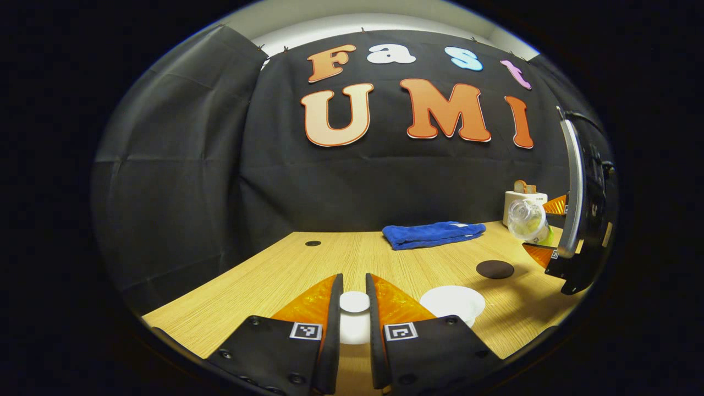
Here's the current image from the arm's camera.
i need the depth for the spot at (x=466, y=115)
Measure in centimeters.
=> 54.3cm
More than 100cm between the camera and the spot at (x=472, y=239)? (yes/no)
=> No
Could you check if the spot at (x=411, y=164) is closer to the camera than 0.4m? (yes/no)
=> No
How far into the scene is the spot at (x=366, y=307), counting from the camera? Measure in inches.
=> 3.9in
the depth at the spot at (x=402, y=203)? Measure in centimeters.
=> 69.3cm
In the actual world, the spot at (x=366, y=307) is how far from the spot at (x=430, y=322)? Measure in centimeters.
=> 4.7cm
